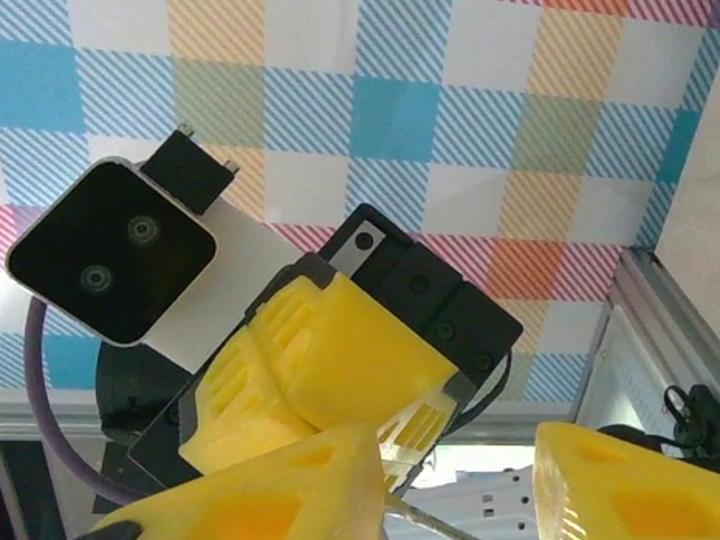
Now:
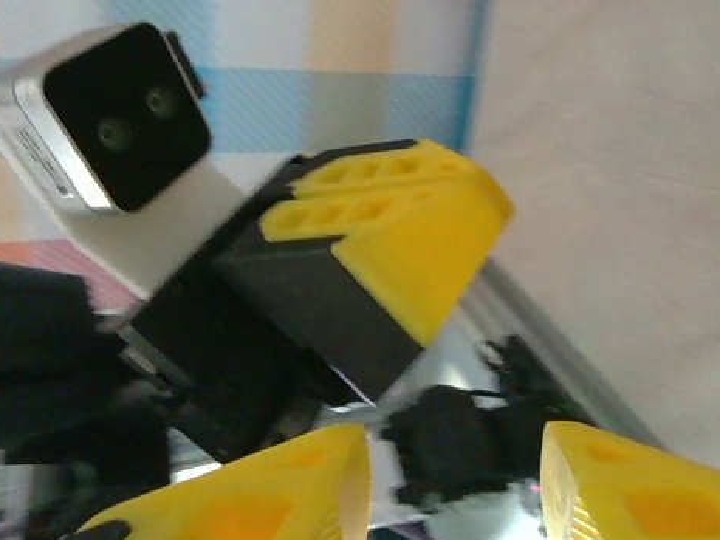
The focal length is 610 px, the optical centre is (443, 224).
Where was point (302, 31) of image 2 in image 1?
[525, 56]
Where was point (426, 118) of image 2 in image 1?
[640, 148]
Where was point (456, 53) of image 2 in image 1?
[675, 84]
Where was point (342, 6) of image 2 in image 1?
[567, 34]
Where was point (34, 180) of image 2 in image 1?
moved
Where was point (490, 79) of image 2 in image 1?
[711, 117]
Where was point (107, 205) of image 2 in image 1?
moved
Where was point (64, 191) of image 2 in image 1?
moved
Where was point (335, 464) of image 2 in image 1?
on the gripper
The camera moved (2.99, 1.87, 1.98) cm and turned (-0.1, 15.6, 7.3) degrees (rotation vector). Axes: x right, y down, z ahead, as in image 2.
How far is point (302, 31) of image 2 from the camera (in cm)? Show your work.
Same point in image 1: (525, 56)
Lens distortion: small
Without the rotation = (525, 56) rotated by (0.1, -15.6, -7.3) degrees = (336, 55)
Disparity in x = 336 - 302 = 34 px
Pixels from centre = 336 - 443 = -107 px
Depth = (focal length * move right - pixels from centre * move ahead) / disparity = (610 * 2.99 - (-107) * 1.98) / 34 = (1823.9 - (-211.86)) / 34 = 2035.76 / 34 = 59.9 cm
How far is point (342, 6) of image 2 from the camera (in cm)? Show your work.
Same point in image 1: (567, 34)
Lens distortion: small
Without the rotation = (567, 34) rotated by (0.1, -15.6, -7.3) degrees = (375, 32)
Disparity in x = 375 - 342 = 33 px
Pixels from centre = 375 - 443 = -68 px
Depth = (focal length * move right - pixels from centre * move ahead) / disparity = (610 * 2.99 - (-68) * 1.98) / 33 = (1823.9 - (-134.64)) / 33 = 1958.54 / 33 = 59.3 cm
